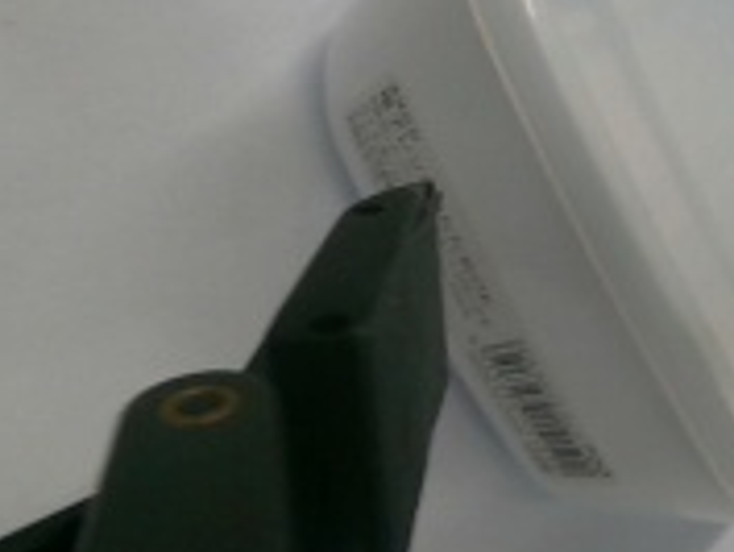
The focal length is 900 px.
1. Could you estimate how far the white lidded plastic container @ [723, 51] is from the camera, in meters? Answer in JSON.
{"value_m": 0.116}
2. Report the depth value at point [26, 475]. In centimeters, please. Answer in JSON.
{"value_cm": 13.1}
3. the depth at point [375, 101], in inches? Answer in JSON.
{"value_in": 5.4}
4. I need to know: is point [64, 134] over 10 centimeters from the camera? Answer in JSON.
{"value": true}
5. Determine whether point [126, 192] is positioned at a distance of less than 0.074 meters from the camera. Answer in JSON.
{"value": false}
